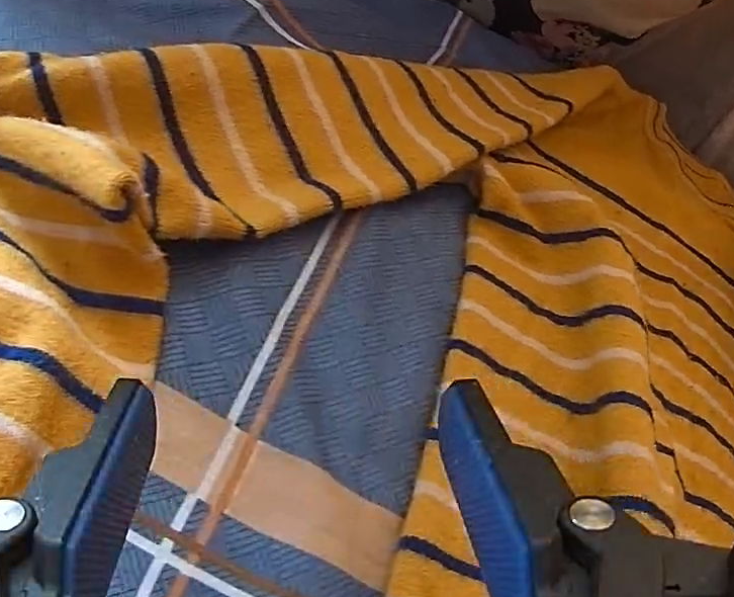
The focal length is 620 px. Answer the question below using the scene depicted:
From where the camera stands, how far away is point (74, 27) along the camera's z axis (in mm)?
243

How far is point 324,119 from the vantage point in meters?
0.25

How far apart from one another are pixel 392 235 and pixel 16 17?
0.646 ft

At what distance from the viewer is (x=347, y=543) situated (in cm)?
17.6

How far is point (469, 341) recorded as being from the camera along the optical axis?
235 millimetres

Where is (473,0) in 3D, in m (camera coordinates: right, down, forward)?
(0.075, -0.195, 0.375)

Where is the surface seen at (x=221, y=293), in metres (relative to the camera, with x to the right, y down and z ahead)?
(-0.048, -0.001, 0.203)

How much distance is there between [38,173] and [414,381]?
5.67 inches

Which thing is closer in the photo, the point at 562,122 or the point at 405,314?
the point at 405,314

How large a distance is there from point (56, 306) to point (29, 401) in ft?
0.10

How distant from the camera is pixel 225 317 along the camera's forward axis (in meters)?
0.20

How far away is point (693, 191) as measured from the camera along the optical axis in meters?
0.39

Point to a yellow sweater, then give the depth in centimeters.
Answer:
(606, 318), 24.5 centimeters

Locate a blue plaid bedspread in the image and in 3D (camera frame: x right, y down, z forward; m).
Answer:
(262, 358), at (-0.033, 0.019, 0.196)

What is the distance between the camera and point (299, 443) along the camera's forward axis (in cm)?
18.6

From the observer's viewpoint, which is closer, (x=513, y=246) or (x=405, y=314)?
(x=405, y=314)

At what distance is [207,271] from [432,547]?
11.6cm

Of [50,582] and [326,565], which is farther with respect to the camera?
[326,565]

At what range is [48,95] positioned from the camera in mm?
195
